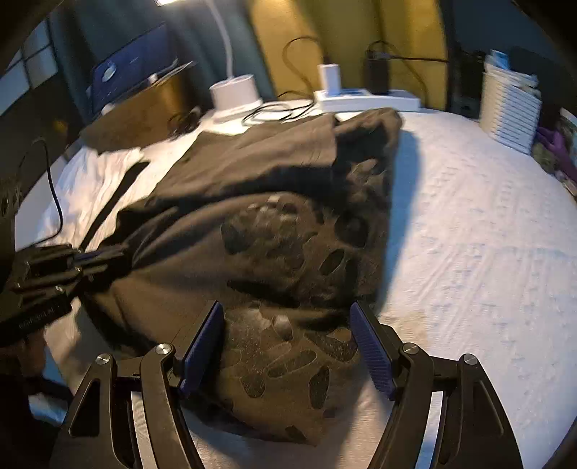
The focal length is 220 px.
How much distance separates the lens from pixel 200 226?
0.476ft

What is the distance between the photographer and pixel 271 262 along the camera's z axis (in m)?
0.127

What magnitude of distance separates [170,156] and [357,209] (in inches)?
13.14

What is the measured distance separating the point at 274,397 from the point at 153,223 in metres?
0.159

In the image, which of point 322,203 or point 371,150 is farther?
point 371,150

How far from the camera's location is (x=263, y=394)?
79 mm

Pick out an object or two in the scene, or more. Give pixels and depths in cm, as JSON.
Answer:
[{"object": "white tabletop", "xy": [469, 234], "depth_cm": 13.8}, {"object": "white power strip", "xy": [367, 99], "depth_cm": 29.6}]

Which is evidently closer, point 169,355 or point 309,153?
point 169,355

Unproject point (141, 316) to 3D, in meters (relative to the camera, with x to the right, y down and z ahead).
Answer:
(-0.097, 0.046, 0.120)

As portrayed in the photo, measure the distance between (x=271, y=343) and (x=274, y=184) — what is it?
0.100 meters

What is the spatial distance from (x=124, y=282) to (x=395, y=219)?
0.219 m

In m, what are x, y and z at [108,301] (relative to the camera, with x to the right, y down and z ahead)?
(-0.135, 0.041, 0.123)

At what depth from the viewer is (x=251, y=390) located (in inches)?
3.20

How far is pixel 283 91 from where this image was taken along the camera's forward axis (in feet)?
1.293

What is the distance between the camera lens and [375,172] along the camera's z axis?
0.508ft

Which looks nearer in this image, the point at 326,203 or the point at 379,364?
the point at 379,364

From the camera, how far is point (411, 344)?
0.235ft

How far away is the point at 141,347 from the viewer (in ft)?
0.377
